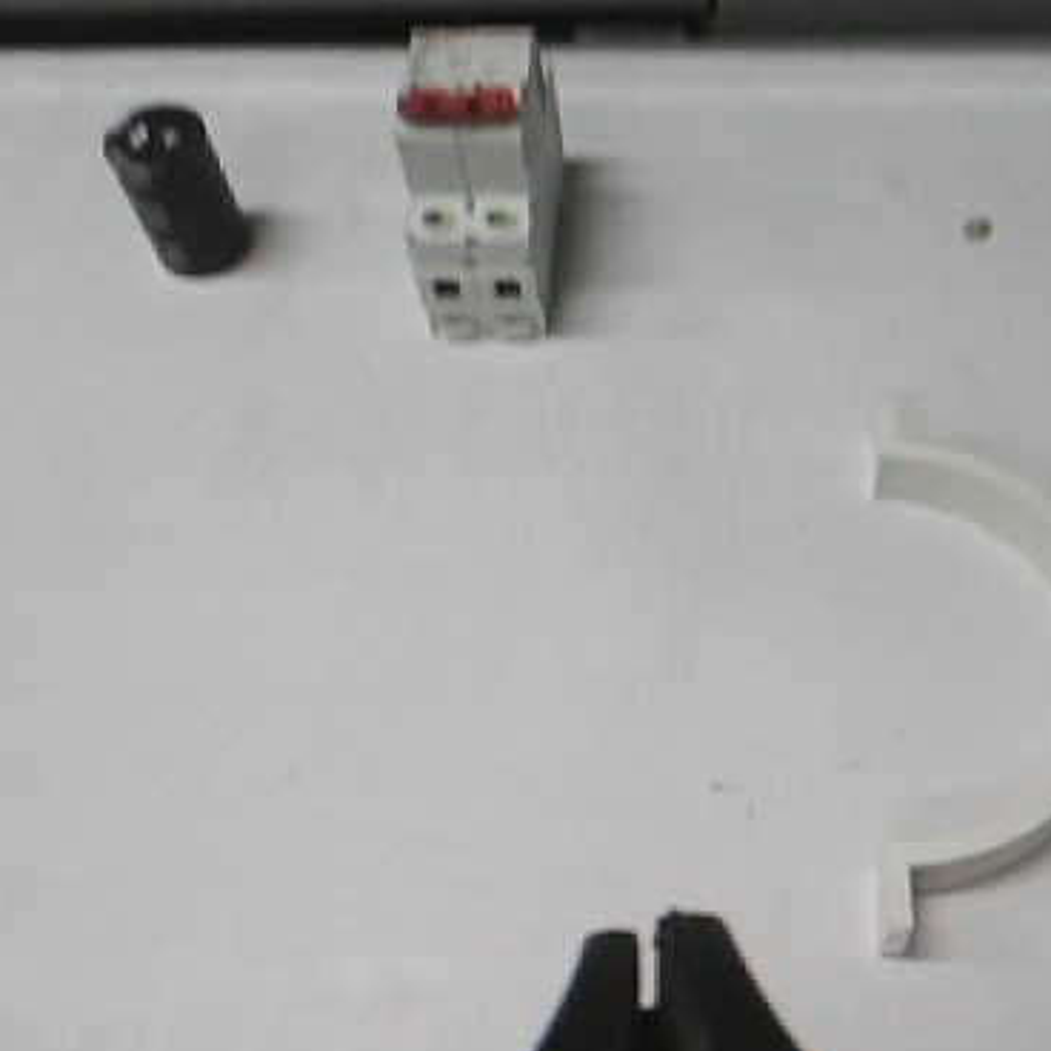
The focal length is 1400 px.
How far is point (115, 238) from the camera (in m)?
0.450
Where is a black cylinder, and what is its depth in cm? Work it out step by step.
Pixel: (161, 155)
Edges: (136, 213), (219, 169)
Span in the image = sqrt((219 - 136)^2 + (213 - 169)^2) = 94 px
Real span ≈ 2.7 cm
Depth = focal length * real span / span in the image = 1400 * 2.7 / 94 = 40.2 cm
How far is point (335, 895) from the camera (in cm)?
33.8
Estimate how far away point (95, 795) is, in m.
0.355
